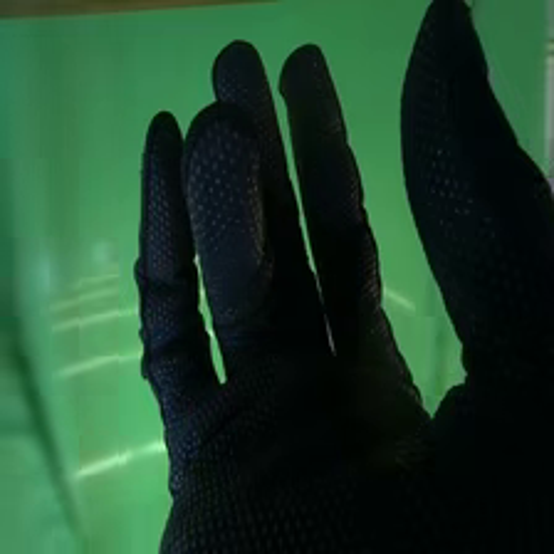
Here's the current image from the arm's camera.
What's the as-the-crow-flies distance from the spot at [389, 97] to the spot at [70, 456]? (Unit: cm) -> 99.1 centimeters
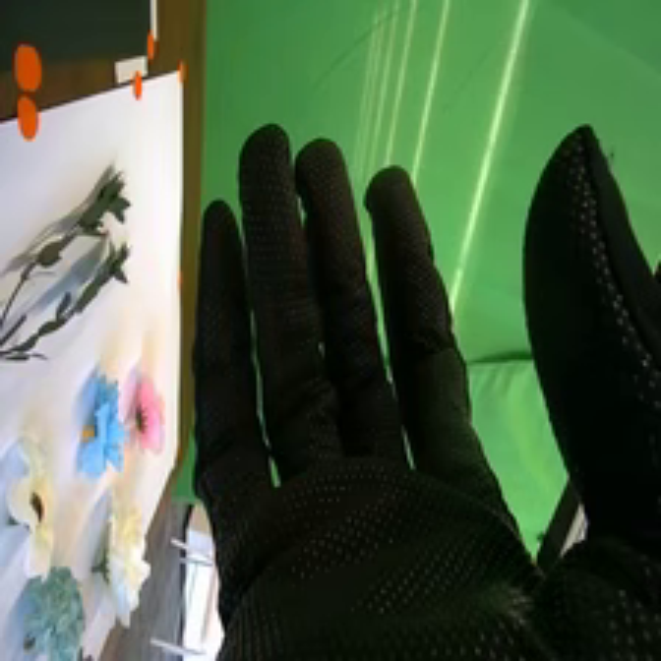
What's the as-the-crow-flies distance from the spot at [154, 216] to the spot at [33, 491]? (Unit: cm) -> 21.9 centimeters
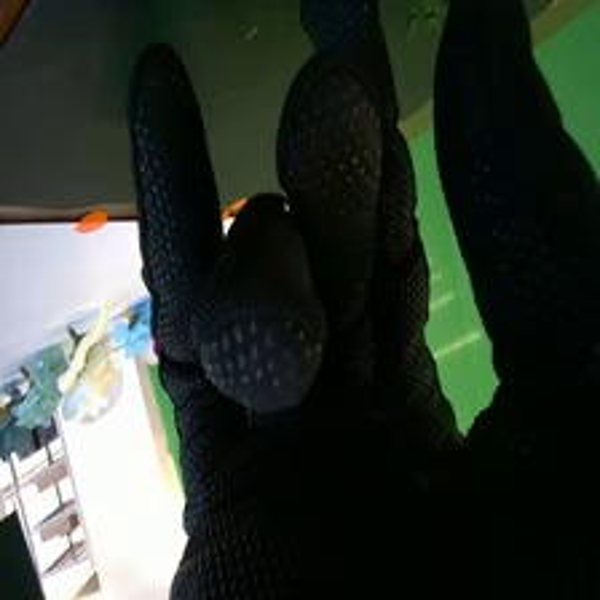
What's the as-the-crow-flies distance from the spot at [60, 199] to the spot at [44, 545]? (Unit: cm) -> 583.5 centimeters
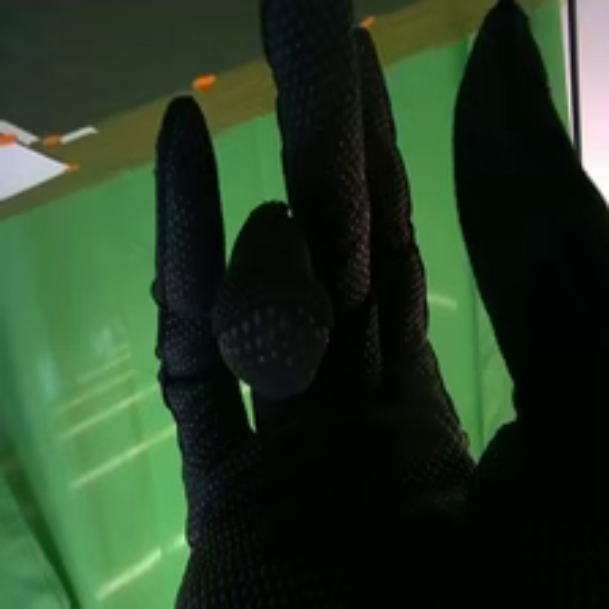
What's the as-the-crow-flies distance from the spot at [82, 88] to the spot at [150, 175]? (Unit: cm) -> 54.2 centimeters
